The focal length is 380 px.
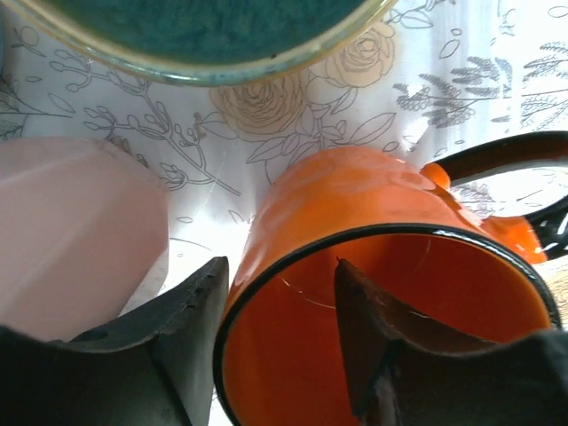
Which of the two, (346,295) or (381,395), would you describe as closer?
(381,395)

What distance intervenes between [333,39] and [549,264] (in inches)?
6.88

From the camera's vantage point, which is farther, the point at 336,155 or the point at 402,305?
the point at 336,155

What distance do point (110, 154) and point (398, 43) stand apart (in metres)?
0.125

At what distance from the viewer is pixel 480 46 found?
14.4 cm

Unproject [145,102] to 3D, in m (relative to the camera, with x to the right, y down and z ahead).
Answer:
(-0.057, -0.045, 0.155)

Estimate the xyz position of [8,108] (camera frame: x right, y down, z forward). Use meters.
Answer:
(-0.114, -0.043, 0.158)

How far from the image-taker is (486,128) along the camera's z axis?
15.7 centimetres

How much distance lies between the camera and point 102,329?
0.076 meters

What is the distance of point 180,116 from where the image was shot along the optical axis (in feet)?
0.517

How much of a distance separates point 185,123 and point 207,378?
100 mm

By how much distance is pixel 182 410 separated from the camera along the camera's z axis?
85 mm

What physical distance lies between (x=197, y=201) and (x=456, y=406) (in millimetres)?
142

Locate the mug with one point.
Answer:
(369, 200)

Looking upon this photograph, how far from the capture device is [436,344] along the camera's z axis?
6.6 cm

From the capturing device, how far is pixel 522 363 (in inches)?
1.44

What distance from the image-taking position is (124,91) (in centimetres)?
15.4
